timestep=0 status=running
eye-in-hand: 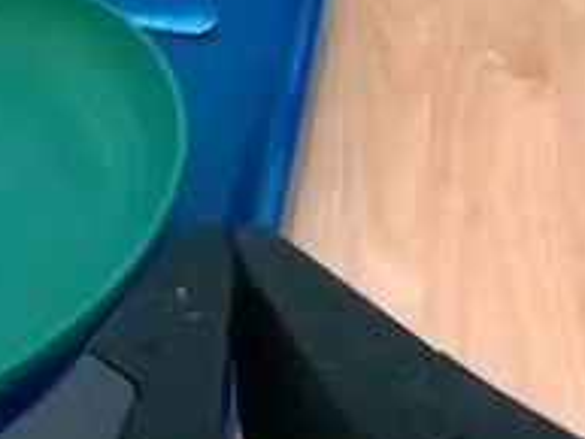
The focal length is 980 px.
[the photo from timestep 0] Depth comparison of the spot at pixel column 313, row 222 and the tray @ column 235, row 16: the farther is the tray @ column 235, row 16.
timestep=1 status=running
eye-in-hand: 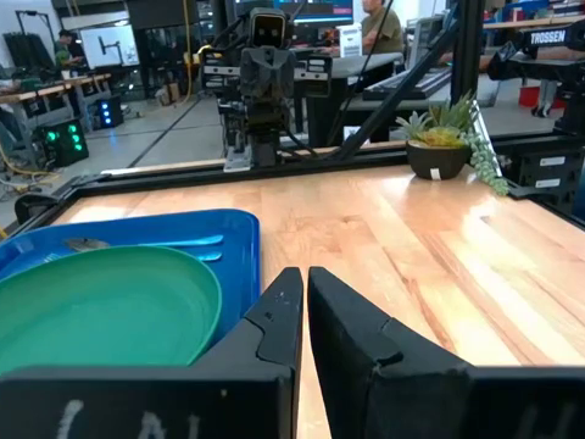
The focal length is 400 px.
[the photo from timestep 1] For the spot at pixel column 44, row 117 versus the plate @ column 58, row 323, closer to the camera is the plate @ column 58, row 323.
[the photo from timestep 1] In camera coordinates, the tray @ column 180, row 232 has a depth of 54.9 cm.
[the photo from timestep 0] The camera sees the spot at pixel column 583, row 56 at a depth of 44.7 cm.
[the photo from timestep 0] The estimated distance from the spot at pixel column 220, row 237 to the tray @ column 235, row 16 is 37.1 cm.
